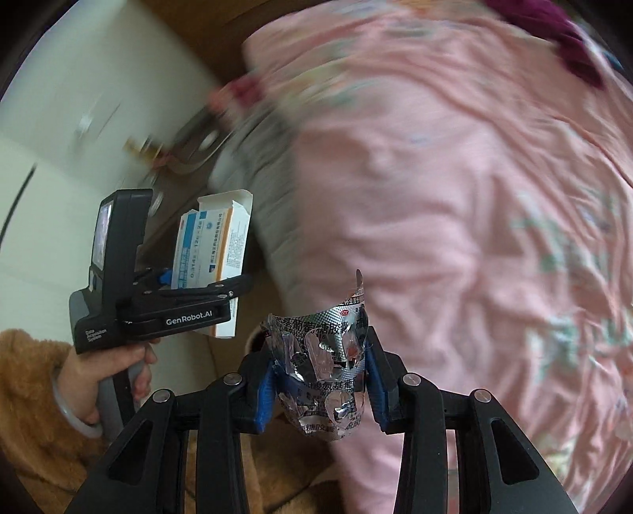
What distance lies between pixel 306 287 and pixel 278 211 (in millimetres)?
163

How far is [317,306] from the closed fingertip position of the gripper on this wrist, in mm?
124

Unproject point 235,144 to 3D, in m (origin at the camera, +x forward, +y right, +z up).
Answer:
(0.454, -0.180, 0.276)

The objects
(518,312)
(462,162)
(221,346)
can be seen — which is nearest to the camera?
(518,312)

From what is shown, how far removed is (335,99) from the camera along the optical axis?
0.825 ft

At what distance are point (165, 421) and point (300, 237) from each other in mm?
250

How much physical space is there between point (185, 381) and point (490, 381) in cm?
97.6

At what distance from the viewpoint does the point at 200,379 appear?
0.86m

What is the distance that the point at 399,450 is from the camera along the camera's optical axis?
180 millimetres

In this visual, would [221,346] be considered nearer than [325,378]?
No

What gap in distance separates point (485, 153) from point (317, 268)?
9.64 inches

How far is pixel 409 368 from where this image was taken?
0.20 metres

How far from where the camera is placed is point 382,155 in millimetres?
228

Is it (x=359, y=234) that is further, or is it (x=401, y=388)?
(x=359, y=234)

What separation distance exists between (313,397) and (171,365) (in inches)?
36.70

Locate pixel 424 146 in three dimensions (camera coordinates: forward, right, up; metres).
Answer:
(0.217, 0.113, 0.134)

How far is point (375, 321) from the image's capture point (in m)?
0.22

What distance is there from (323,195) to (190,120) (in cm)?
65.2

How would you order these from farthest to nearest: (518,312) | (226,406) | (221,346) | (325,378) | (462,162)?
(221,346) > (462,162) > (518,312) > (325,378) > (226,406)

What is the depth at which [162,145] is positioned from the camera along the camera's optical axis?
635mm

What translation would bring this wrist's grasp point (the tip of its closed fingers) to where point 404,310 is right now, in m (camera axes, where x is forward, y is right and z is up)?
(0.082, 0.078, 0.001)

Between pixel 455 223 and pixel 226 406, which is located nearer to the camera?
pixel 226 406

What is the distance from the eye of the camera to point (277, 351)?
0.295ft

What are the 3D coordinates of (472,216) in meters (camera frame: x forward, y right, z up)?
(0.211, 0.159, 0.057)

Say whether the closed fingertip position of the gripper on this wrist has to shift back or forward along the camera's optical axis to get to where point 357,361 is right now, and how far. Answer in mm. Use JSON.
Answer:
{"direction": "back", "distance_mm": 42}

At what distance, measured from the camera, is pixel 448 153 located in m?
0.21

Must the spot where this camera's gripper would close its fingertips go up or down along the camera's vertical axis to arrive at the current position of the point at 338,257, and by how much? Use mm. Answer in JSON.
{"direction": "up", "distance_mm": 51}
